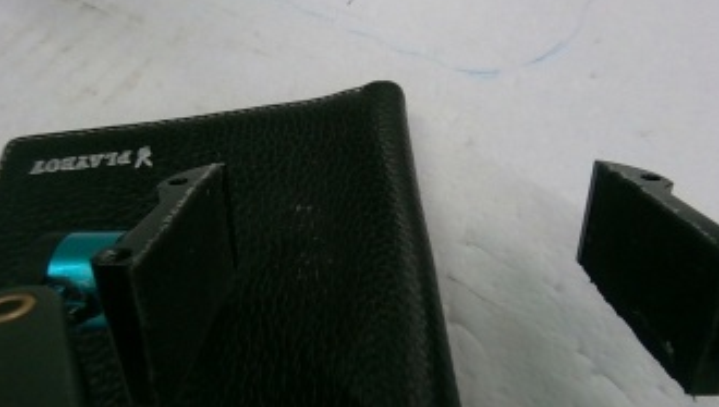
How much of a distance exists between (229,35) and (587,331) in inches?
5.73

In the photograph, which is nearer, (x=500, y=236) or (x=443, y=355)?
(x=443, y=355)

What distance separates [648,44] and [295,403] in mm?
153

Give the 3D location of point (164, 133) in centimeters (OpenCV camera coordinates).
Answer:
(-5.1, -1.8, 12.6)

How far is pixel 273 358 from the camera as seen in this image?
88 mm

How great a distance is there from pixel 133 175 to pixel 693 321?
0.119 m

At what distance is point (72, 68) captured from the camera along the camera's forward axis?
0.166m

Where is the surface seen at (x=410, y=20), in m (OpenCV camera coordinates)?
(0.018, -0.063, 0.166)

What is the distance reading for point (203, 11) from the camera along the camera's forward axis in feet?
0.579

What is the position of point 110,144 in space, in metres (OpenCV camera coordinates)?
(-0.067, -0.016, 0.129)

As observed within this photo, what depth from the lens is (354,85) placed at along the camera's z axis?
0.498 feet

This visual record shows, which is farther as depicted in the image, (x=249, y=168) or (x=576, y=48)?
(x=576, y=48)

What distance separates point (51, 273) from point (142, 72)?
0.353 ft

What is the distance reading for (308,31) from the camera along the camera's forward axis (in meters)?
0.167

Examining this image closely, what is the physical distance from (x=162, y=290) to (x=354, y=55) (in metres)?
0.112

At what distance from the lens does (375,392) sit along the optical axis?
83mm

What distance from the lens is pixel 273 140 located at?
0.398ft

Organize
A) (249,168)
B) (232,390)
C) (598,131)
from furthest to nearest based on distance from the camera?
(598,131), (249,168), (232,390)

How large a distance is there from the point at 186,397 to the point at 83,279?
0.029m

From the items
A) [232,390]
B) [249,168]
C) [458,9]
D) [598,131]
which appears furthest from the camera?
[458,9]

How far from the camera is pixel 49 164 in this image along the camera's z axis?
0.417ft

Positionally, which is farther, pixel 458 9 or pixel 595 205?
pixel 458 9

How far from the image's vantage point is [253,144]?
0.120 metres
